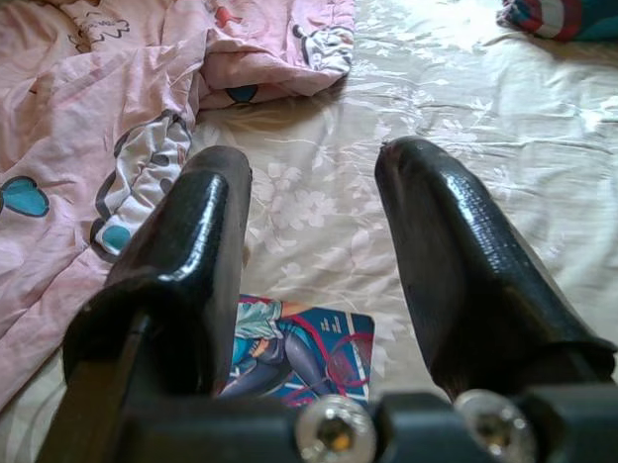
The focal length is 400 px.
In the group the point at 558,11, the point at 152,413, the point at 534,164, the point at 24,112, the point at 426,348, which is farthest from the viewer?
the point at 558,11

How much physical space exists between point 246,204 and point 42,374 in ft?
1.17

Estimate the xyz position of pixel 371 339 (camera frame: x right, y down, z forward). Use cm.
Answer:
(5.9, 10.2, 37.5)

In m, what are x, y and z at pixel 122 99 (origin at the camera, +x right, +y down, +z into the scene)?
(-0.244, -0.172, 0.510)

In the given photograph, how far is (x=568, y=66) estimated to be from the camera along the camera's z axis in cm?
76.4

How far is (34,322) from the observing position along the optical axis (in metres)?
0.35

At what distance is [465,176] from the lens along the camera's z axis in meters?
0.07

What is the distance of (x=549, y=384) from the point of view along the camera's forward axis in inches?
2.55

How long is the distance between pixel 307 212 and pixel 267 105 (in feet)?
0.74

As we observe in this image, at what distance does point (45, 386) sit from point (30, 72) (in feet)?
1.59

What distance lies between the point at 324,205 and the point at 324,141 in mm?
126

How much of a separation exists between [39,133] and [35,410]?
303mm

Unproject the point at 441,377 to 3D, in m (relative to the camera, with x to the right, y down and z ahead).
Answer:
(0.027, 0.030, 0.081)

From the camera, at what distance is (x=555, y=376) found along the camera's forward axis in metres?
0.06

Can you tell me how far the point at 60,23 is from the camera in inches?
27.33

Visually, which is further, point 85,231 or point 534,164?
point 534,164

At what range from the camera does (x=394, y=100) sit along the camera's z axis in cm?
66.1

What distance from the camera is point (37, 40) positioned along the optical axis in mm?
660

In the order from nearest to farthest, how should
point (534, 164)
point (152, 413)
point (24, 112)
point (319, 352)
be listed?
point (152, 413) → point (319, 352) → point (24, 112) → point (534, 164)

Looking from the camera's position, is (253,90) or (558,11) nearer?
(253,90)

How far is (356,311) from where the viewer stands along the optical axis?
40.7cm

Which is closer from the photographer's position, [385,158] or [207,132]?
[385,158]

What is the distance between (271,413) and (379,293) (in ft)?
1.25
